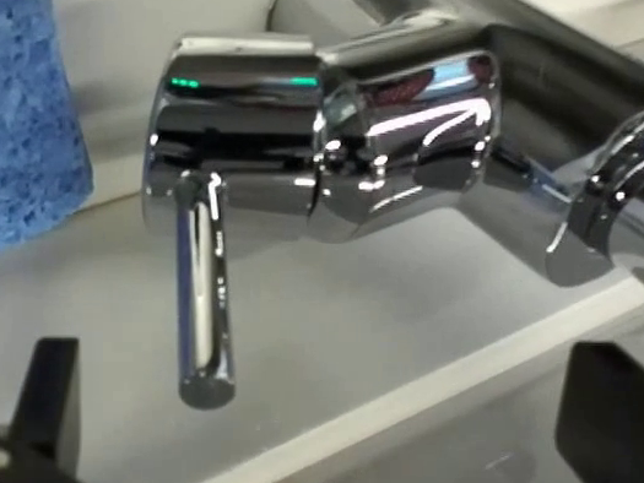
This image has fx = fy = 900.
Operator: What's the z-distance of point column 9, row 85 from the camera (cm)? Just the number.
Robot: 20
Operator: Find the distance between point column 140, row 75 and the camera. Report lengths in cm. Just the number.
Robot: 25
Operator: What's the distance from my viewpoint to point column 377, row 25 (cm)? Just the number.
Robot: 26
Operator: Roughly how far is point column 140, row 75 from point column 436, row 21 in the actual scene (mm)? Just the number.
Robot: 79
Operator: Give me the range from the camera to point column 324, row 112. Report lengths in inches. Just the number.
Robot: 8
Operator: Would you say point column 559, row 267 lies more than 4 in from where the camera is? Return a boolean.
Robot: true
